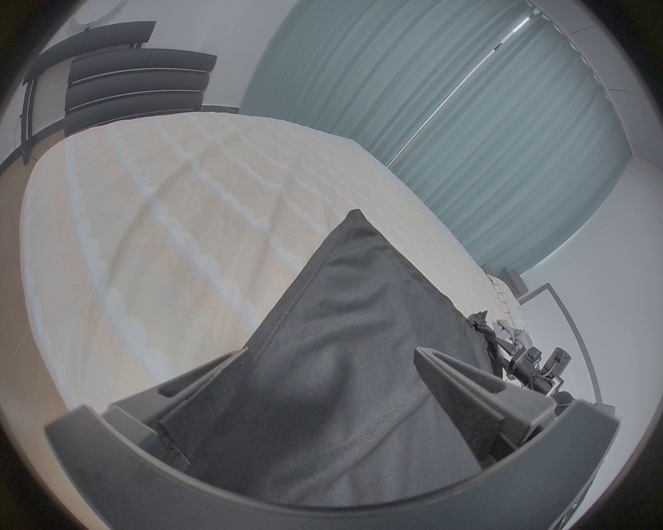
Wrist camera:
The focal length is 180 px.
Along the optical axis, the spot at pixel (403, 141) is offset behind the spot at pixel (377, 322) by 97.0 centimetres.
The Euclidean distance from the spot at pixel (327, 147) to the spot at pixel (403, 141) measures 99.7 centimetres.
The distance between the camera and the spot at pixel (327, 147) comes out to 57.2 centimetres.
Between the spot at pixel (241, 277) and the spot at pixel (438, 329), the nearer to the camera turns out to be the spot at pixel (241, 277).
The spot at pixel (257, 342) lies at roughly 12.3 centimetres from the camera.
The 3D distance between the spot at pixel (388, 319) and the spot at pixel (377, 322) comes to 2.2 centimetres.
